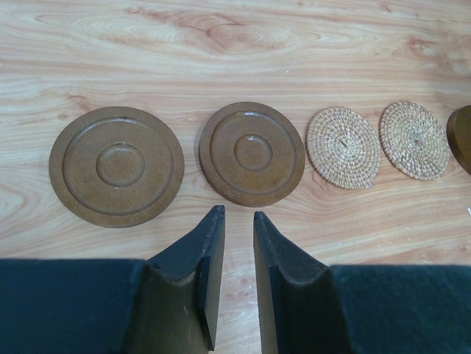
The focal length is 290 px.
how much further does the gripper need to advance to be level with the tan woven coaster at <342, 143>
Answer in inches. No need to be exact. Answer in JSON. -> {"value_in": 6}
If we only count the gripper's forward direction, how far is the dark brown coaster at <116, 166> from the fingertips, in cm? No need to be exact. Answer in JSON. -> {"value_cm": 9}
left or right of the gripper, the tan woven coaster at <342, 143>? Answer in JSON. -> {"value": "right"}
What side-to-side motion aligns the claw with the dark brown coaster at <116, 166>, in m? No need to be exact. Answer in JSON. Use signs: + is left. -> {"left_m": 0.11}
